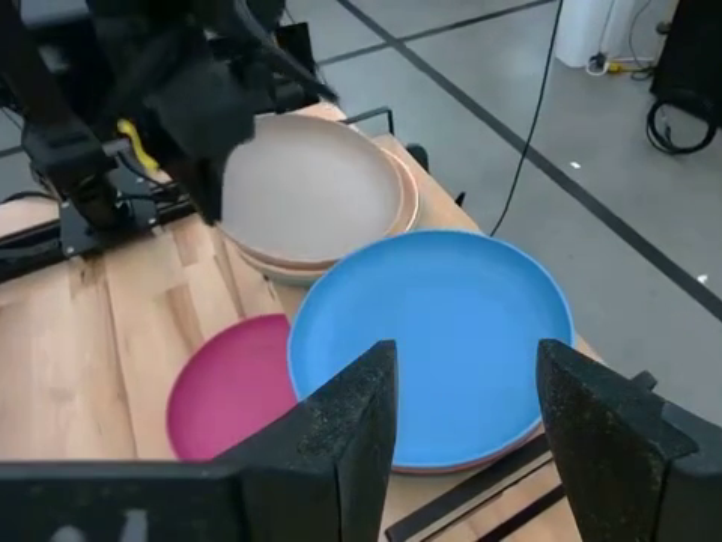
fingertip advance needed to reach the blue plate seen at <438, 291>: 27.2 cm
the tan plate seen at <301, 219> separation from fingertips: 41.5 cm
